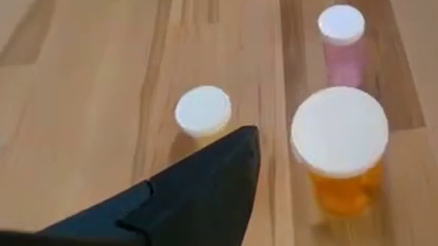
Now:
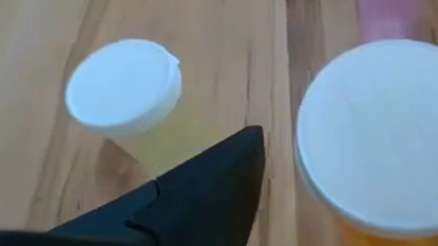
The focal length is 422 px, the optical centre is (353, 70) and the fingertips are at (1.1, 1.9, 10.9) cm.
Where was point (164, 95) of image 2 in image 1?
[224, 116]
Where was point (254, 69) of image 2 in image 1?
[262, 96]
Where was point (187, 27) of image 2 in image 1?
[218, 68]
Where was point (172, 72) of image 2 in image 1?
[228, 103]
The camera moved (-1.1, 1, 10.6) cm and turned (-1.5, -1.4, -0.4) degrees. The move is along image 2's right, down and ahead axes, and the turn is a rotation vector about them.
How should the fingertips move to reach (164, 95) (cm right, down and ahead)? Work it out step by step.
Same point in image 1: (224, 116)
Lens distortion: small
Without the rotation = (224, 116) rotated by (1.5, 1.4, 0.4) degrees = (235, 104)
Shift in x = 235 − 164 = 71 px
Pixels from centre = 235 − 353 = -118 px
Depth = (focal length × move right − pixels from centre × move ahead) / shift = (422 × (-1.1) − (-118) × 10.6) / 71 = (-464.2 − (-1250.8)) / 71 = 786.6 / 71 = 11.1 cm
Right of the camera = (x − centre x) × depth / focal length = (164 − 353) × 11.1 / 422 = -5.0 cm
Down from the camera = (y − centre y) × depth / focal length = (95 − 70) × 11.1 / 422 = 0.7 cm
Offset = (right, down, depth) − fingertips = (-5.0, 0.7, 11.1) − (1.1, 1.9, 10.9) = (-6.1, -1.2, 0.2) cm
Between the fingers? no
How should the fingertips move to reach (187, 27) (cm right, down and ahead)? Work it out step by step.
Same point in image 1: (218, 68)
Lens distortion: small
Without the rotation = (218, 68) rotated by (1.5, 1.4, 0.4) degrees = (229, 56)
Shift in x = 229 − 187 = 42 px
Pixels from centre = 229 − 353 = -124 px
Depth = (focal length × move right − pixels from centre × move ahead) / shift = (422 × (-1.1) − (-124) × 10.6) / 42 = (-464.2 − (-1314.4)) / 42 = 850.2 / 42 = 20.2 cm
Right of the camera = (x − centre x) × depth / focal length = (187 − 353) × 20.2 / 422 = -7.9 cm
Down from the camera = (y − centre y) × depth / focal length = (27 − 70) × 20.2 / 422 = -2.1 cm
Offset = (right, down, depth) − fingertips = (-7.9, -2.1, 20.2) − (1.1, 1.9, 10.9) = (-9.0, -4.0, 9.3) cm
Between the fingers? no
